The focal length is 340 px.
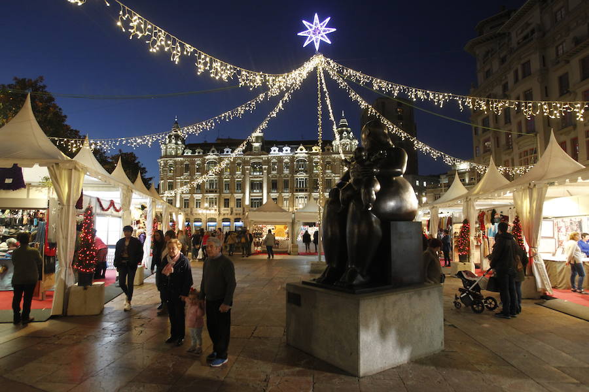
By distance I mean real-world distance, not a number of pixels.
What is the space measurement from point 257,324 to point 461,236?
8673mm

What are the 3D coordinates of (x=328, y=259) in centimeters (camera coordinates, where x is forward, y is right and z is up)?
(363, 36, -68)

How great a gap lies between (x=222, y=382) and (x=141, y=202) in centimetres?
1393

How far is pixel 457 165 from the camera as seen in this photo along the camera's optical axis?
4106 cm

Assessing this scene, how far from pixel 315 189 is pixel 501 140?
2405 centimetres

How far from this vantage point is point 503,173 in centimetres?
2633

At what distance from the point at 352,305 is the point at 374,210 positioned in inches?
38.4

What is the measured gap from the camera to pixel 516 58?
25297mm

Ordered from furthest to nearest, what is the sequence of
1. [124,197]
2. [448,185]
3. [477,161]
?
[448,185]
[477,161]
[124,197]

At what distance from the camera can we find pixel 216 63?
737 cm

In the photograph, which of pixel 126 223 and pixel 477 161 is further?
pixel 477 161

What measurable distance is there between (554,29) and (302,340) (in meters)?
27.6

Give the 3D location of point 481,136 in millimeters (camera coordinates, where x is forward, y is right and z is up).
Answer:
(30766, 16903, 5339)

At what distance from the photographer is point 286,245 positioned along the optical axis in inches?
890

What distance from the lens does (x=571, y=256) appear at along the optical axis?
7.65 meters

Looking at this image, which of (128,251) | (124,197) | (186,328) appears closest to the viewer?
(186,328)

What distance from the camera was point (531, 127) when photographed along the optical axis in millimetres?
24234

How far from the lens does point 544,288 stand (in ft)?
23.1

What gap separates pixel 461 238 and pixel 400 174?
8.90 m

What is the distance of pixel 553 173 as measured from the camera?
23.7ft

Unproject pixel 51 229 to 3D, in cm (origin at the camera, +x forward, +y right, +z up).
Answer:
(822, -586, -81)

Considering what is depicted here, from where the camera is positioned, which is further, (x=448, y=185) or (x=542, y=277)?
(x=448, y=185)

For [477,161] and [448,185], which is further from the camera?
[448,185]
